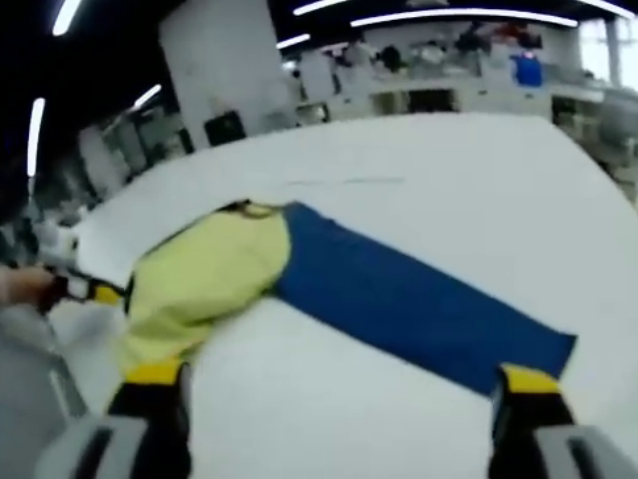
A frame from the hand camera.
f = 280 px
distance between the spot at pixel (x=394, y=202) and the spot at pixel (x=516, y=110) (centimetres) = 210.3
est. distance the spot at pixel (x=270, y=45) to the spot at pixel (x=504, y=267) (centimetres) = 371.9
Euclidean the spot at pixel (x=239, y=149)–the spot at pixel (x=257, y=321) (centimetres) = 104.1
